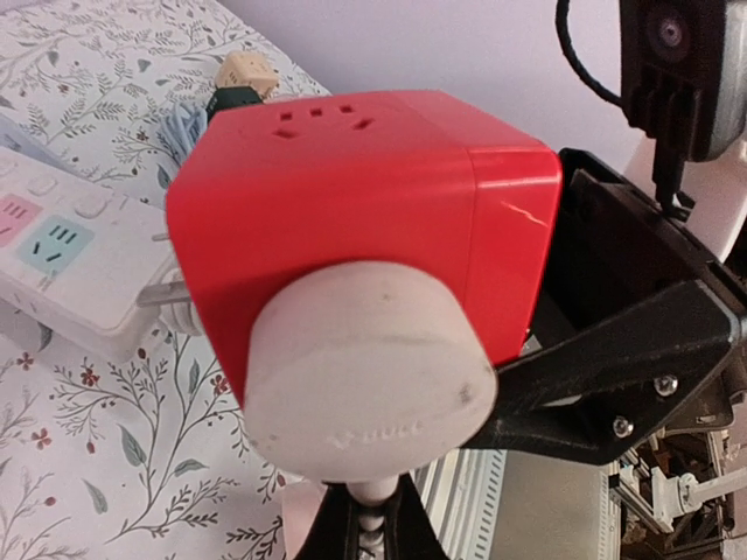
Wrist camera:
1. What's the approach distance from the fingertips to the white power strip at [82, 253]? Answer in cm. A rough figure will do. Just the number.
8
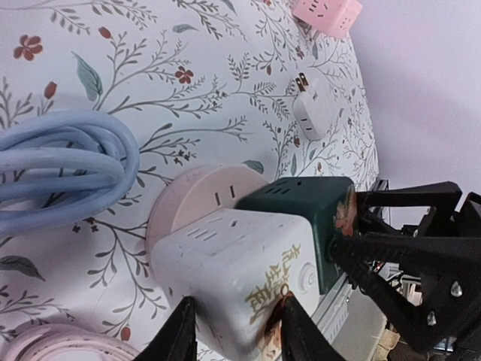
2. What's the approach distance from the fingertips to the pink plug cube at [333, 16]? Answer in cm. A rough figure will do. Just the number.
24
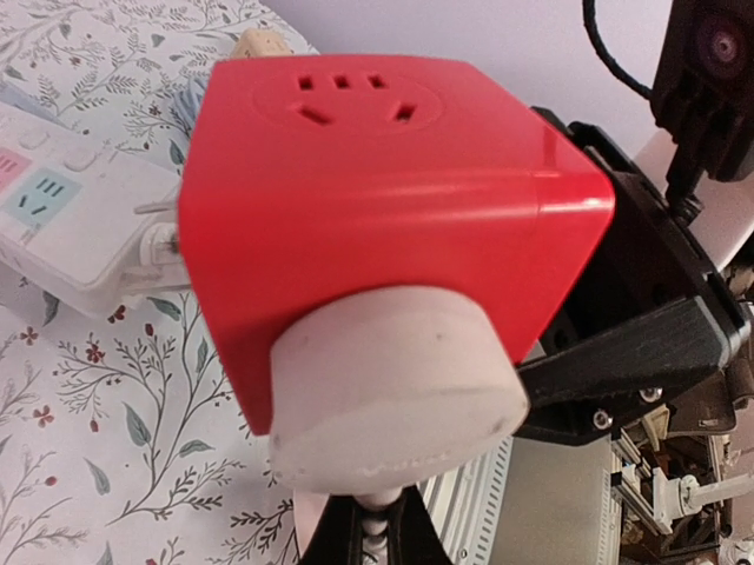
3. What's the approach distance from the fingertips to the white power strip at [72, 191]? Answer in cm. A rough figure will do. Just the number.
8
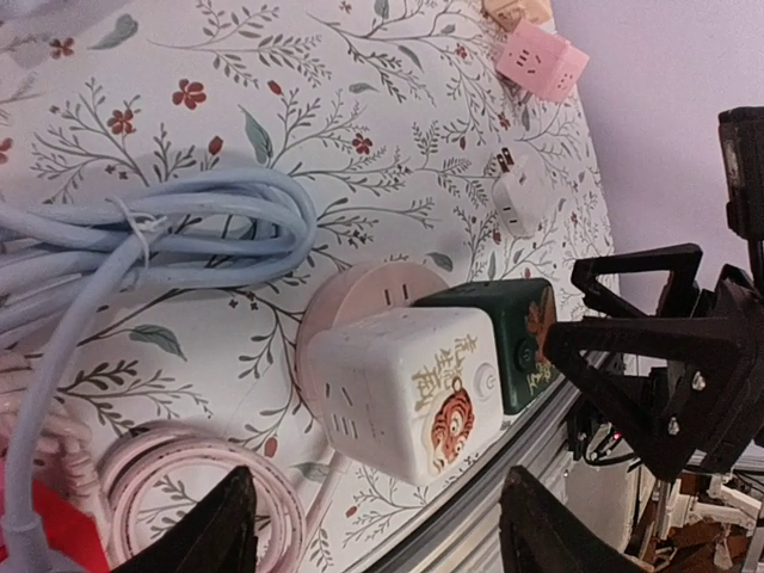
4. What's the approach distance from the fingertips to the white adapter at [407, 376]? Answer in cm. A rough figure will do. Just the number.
4
